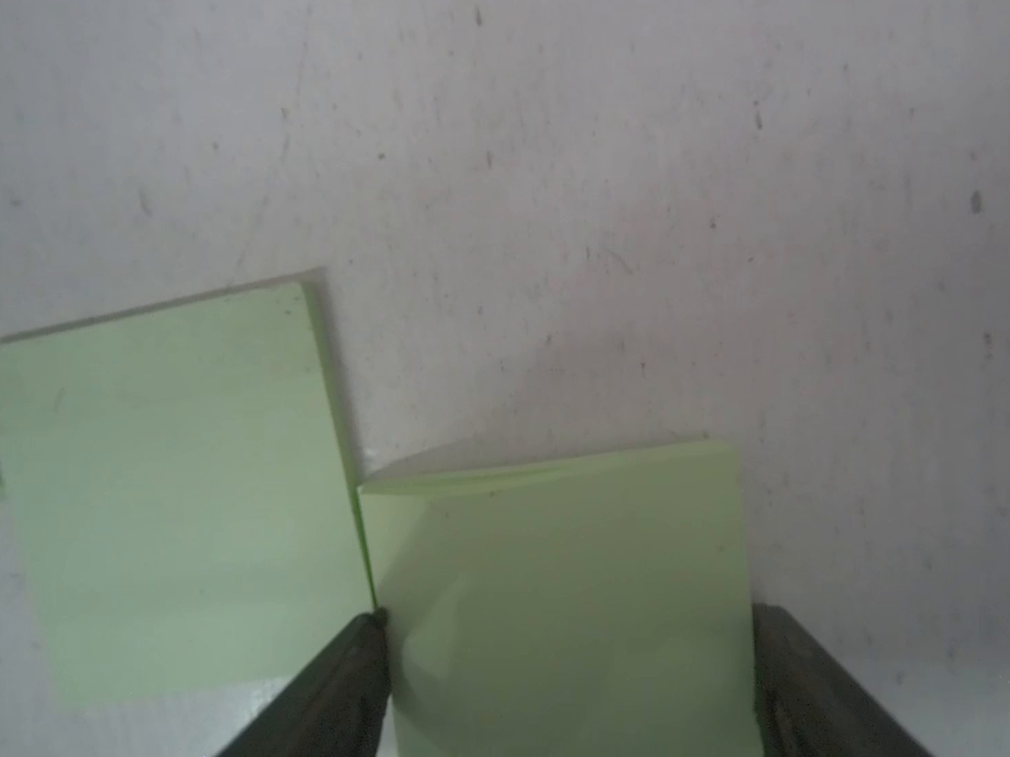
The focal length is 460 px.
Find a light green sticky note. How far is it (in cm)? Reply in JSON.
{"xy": [170, 448], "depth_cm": 9.6}
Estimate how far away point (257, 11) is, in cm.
9.0
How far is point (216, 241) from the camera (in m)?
0.095
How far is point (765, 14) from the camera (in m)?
0.086
